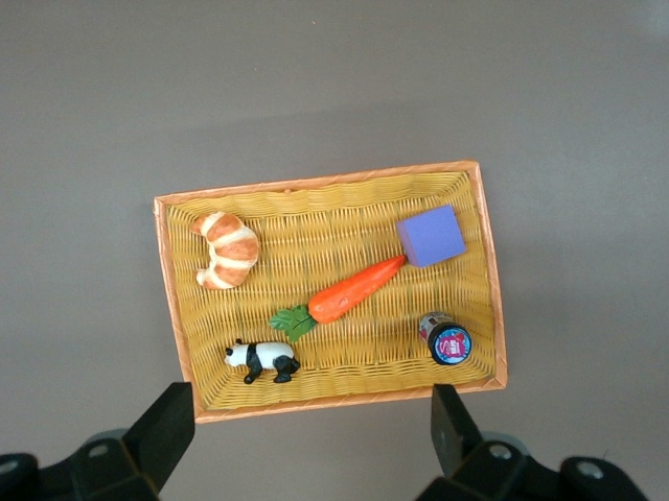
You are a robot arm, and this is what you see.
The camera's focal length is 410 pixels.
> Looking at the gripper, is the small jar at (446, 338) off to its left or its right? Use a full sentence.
To center on the small jar at (446, 338), the arm must translate right.
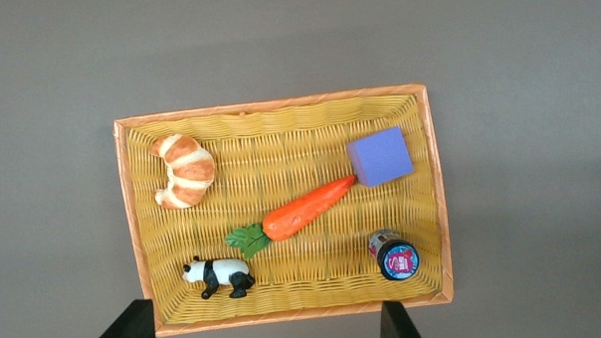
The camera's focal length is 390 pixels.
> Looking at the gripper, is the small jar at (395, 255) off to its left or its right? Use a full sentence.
To center on the small jar at (395, 255), the arm must translate right.
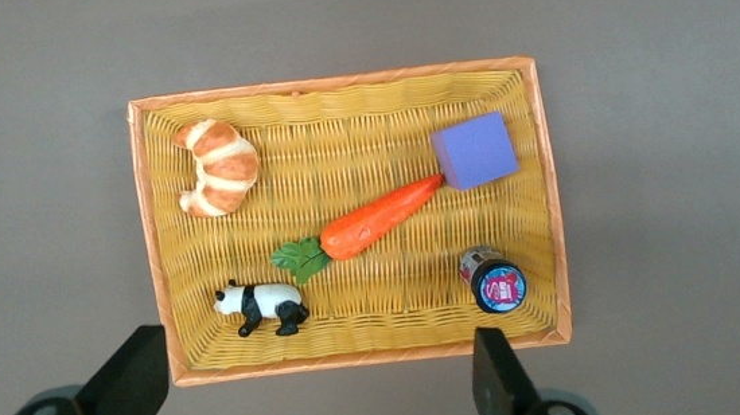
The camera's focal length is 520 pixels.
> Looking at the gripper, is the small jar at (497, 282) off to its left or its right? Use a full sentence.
To center on the small jar at (497, 282), the arm must translate right.
